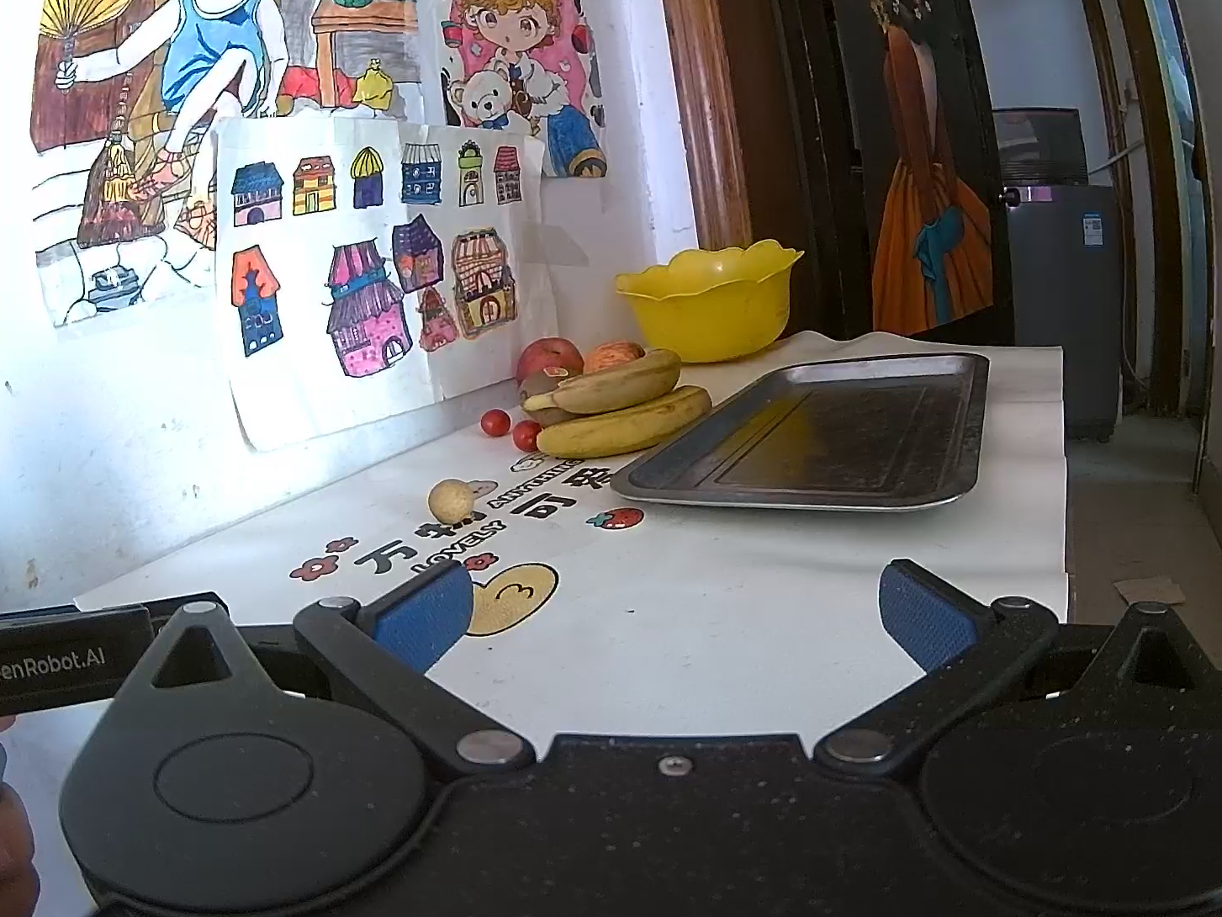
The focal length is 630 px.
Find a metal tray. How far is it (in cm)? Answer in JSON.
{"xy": [880, 436], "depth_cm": 40.1}
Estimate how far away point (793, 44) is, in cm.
88.2
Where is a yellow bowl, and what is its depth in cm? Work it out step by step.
Pixel: (712, 306)
Edge pixels: (636, 314), (789, 294)
Span in pixels = sqrt((789 - 636)^2 + (314 - 294)^2) = 154 px
True span: about 17.0 cm
Distance from the camera = focal length * true span / span in pixels = 630 * 17.0 / 154 = 69.5 cm
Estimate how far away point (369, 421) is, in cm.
48.4
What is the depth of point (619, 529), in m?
0.33
